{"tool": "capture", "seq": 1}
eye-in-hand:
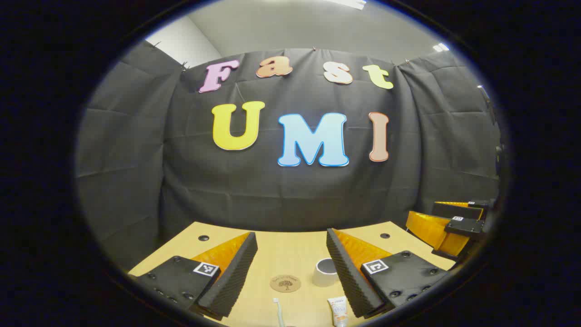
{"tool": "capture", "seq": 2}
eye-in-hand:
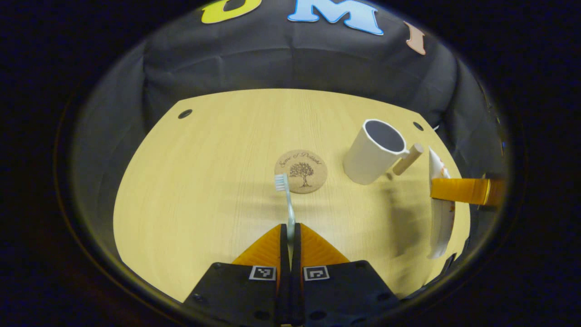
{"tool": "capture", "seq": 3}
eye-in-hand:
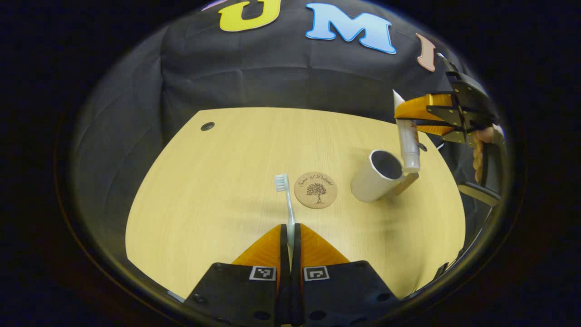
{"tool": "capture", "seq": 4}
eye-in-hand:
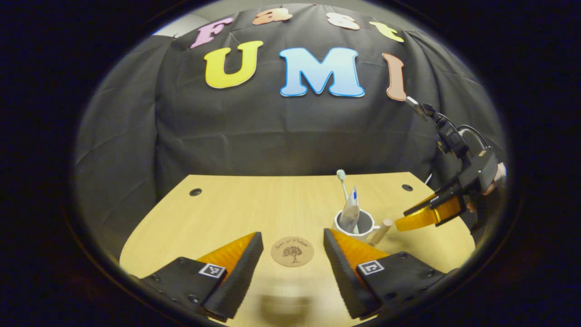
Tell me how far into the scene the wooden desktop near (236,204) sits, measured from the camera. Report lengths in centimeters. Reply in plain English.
Along the camera's viewing axis, the wooden desktop near (236,204) is 45.4 cm out.
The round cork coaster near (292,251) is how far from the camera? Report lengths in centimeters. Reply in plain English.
The distance from the camera to the round cork coaster near (292,251) is 29.4 cm.
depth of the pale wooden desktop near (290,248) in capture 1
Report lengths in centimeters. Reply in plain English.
The pale wooden desktop near (290,248) in capture 1 lies at roughly 52.2 cm from the camera.
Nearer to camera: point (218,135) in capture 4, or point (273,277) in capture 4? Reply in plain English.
Comparing how far point (218,135) in capture 4 and point (273,277) in capture 4 are from the camera, the nearer is point (273,277) in capture 4.
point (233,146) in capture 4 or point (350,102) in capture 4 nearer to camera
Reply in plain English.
Of the two, point (233,146) in capture 4 and point (350,102) in capture 4, the one nearest the camera is point (350,102) in capture 4.
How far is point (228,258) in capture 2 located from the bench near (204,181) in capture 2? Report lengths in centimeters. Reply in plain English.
The bench near (204,181) in capture 2 lies at a distance from point (228,258) in capture 2 of about 16.0 cm.
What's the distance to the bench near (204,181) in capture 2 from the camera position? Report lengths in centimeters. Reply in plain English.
The range from the camera to the bench near (204,181) in capture 2 is 23.8 cm.
